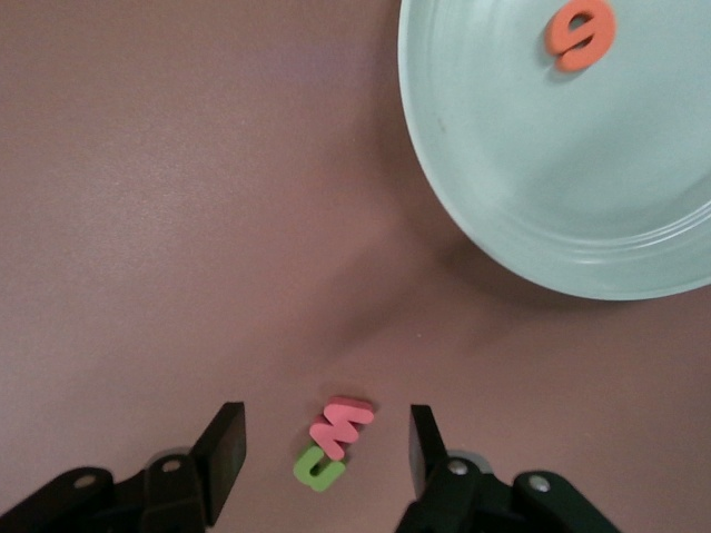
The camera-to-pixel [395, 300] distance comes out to 21.1 cm.
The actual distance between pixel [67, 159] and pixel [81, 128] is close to 1.6 cm.
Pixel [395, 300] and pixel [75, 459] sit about 19.8 cm from each other.
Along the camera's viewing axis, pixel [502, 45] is 17.6 cm out.
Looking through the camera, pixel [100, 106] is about 18.7 cm away.
